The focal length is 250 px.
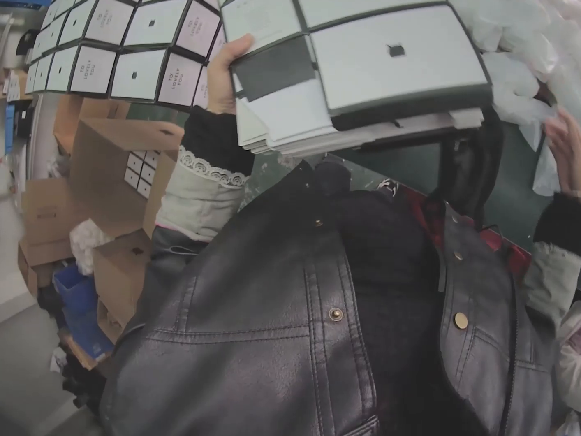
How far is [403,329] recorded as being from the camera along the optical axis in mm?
158

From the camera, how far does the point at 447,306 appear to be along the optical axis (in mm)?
161

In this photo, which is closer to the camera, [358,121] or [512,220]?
[358,121]

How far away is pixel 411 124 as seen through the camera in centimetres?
20.9

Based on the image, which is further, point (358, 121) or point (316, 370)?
point (358, 121)

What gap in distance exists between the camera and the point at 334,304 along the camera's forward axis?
6.75 inches

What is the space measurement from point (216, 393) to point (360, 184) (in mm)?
1107

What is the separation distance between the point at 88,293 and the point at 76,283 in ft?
0.632

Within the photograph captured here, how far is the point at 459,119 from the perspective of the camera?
0.542 ft

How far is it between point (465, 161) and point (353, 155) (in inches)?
9.77

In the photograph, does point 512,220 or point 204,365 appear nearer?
point 204,365

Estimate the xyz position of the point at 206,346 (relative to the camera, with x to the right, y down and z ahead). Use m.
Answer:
(-0.055, 0.086, 0.146)

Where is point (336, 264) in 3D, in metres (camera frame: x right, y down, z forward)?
(0.036, 0.037, 0.195)

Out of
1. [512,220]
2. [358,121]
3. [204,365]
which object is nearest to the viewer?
[204,365]

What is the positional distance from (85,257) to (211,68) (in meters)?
2.012

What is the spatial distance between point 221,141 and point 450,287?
0.863 ft

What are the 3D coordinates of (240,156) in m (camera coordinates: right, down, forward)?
(-0.056, -0.070, 0.279)

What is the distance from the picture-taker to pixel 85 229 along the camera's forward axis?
1.444 metres

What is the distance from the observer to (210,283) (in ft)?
0.616

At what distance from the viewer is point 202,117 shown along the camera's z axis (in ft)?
0.808

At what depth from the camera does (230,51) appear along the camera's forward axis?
207mm

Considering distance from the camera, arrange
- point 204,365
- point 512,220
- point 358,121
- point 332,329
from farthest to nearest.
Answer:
1. point 512,220
2. point 358,121
3. point 332,329
4. point 204,365

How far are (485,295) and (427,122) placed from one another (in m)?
0.172
